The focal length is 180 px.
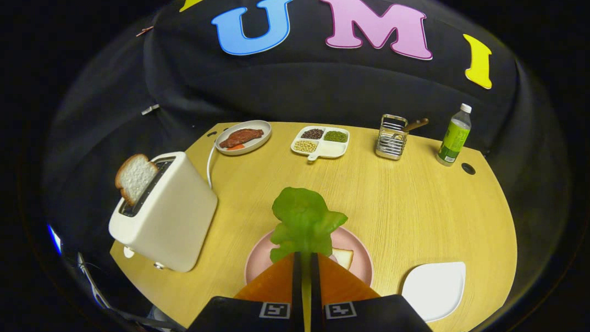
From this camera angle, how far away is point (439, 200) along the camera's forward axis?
0.305 m

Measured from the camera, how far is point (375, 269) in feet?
0.743

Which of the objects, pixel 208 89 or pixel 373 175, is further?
pixel 208 89

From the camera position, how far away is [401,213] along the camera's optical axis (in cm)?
30.4

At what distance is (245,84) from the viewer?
25.40 inches

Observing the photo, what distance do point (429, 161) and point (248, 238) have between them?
51.5cm

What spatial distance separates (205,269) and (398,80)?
79.3 centimetres

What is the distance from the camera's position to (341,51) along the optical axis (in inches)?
18.08

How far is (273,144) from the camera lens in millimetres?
561

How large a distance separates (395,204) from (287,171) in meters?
0.267

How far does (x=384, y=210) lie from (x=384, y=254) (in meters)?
0.106

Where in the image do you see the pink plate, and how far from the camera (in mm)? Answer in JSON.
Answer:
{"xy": [361, 254], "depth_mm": 234}

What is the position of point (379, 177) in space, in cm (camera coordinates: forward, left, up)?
(39.0, -19.8, -2.8)

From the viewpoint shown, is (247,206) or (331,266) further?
(247,206)

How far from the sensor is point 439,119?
1.663ft

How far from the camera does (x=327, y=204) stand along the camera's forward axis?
0.351 m

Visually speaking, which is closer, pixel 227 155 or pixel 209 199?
pixel 209 199

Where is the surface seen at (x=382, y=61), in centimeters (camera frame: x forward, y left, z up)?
(44.1, -27.1, 40.3)
